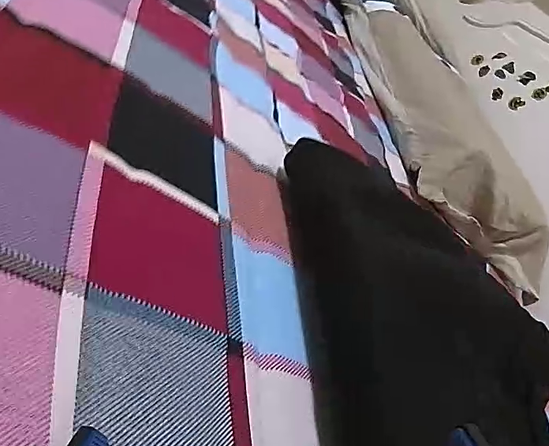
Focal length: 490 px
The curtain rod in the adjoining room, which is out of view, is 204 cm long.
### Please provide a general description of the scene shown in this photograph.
The photograph shows a surface covered with a checked fabric in red, pink, blue, grey, black and white. A black cloth-like item lies on the right side of it, and a crumpled beige fabric runs along the far edge. A pale surface with several small dark shapes is visible in the upper right corner.

### What's the camera's distance to the point at [466, 170] in millimeters? Just the number.
569

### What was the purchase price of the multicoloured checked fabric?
The purchase price of the fabric cannot be determined from the photograph.

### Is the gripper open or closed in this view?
The gripper appears to be open, as its two blue-and-black tips are set well apart at the bottom edge.

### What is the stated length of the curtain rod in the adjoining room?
The stated length of the curtain rod is 204 cm.

